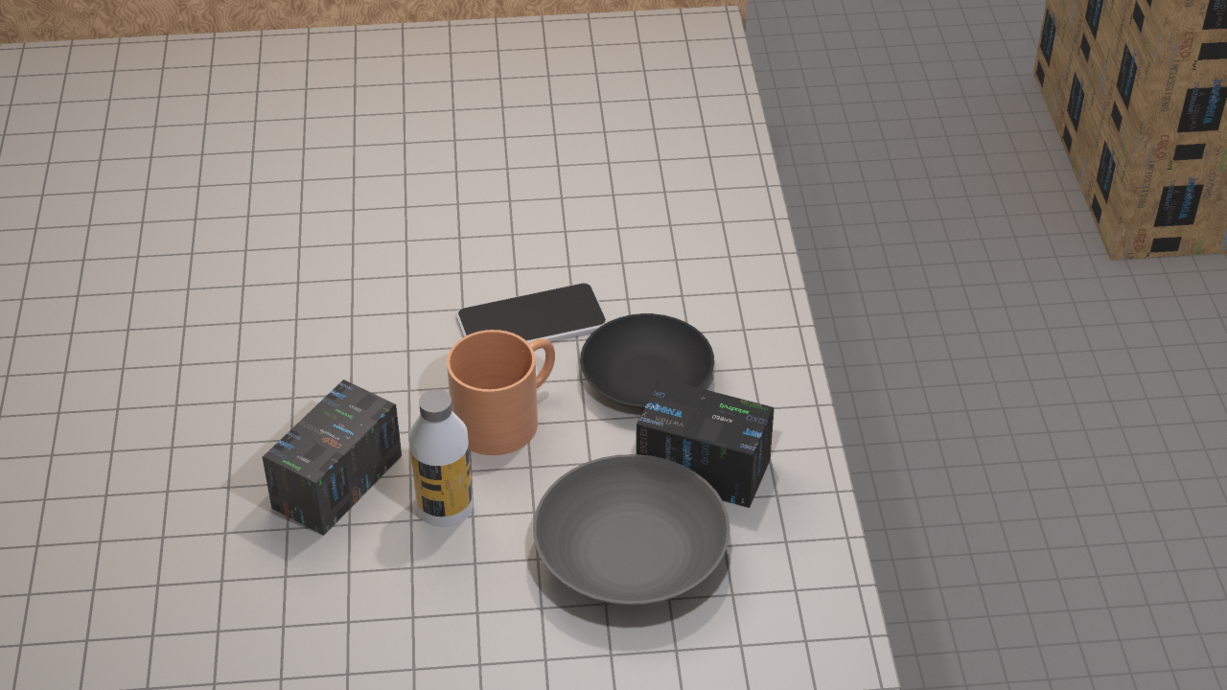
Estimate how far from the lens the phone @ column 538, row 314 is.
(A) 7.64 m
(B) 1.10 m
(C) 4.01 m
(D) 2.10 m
D
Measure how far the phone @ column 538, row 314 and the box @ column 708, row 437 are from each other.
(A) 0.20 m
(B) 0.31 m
B
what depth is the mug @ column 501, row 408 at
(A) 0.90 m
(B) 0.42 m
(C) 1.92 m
C
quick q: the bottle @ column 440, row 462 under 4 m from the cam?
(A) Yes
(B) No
A
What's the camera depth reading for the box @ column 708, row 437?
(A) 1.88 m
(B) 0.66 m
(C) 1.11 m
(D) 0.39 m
A
